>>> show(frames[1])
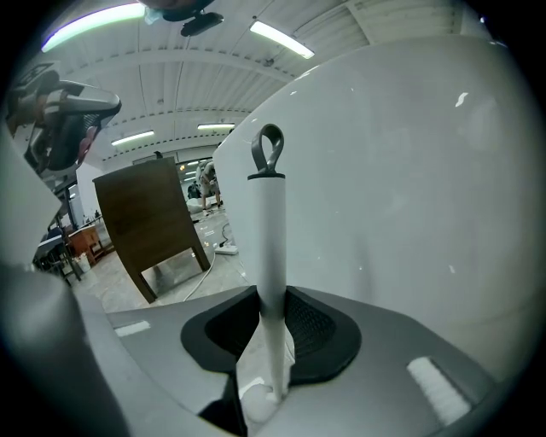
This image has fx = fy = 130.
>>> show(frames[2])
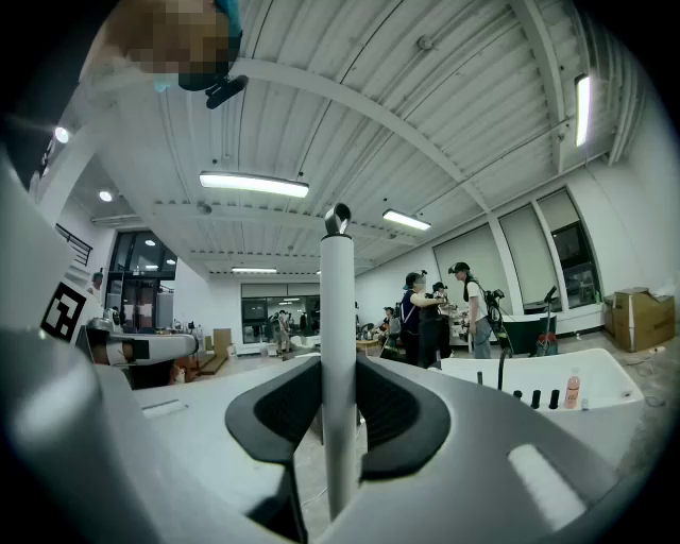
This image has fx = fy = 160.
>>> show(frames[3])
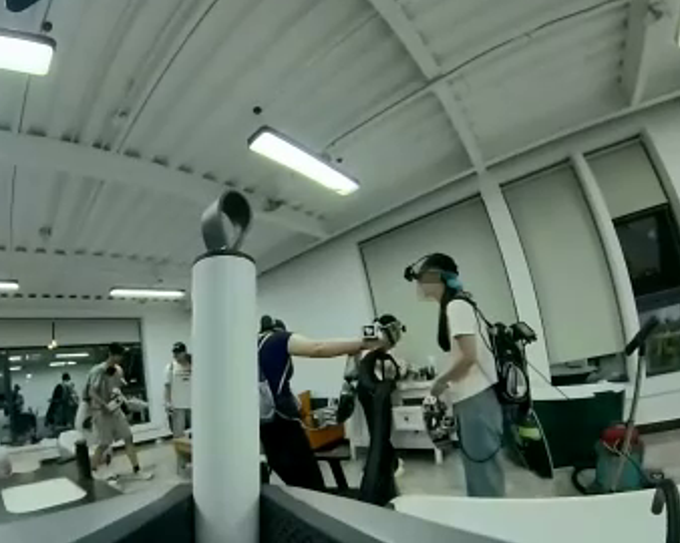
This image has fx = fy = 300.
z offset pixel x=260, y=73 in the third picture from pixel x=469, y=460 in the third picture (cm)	44
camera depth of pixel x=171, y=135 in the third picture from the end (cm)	305
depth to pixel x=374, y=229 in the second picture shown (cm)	323
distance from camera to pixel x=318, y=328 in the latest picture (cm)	399
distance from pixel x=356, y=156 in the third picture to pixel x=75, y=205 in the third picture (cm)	258
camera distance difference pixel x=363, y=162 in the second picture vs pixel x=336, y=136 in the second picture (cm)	35
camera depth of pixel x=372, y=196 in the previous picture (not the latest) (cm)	230
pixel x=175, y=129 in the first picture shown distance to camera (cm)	284
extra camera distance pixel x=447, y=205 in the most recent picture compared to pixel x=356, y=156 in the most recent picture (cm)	64
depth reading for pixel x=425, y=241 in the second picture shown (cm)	370
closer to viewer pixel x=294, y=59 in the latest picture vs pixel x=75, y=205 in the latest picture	pixel x=294, y=59 in the latest picture
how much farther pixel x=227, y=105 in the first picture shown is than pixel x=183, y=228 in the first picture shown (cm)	205
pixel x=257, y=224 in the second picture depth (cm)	255
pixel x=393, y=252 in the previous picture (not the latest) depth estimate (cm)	468
